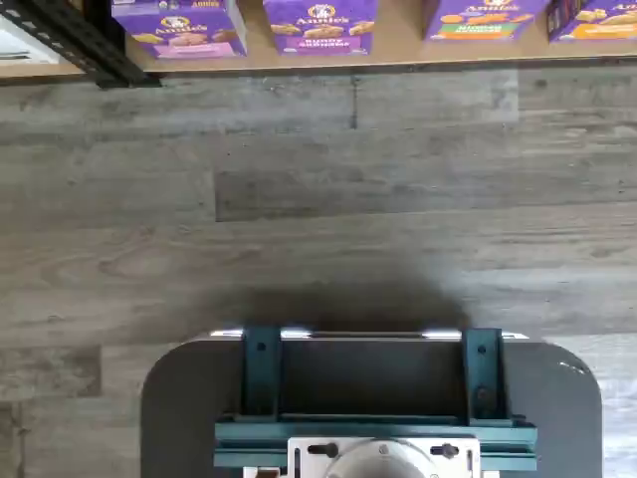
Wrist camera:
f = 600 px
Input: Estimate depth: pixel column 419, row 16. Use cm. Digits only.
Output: 91.4
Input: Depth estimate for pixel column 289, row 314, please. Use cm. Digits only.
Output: 98.5
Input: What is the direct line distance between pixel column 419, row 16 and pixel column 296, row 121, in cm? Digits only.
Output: 24.9
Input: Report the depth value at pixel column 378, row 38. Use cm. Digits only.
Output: 91.7
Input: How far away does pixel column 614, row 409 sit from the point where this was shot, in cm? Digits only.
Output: 97.0
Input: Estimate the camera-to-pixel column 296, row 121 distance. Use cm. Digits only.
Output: 98.8
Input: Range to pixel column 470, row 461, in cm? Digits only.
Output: 57.4
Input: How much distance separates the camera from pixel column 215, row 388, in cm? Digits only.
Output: 65.6
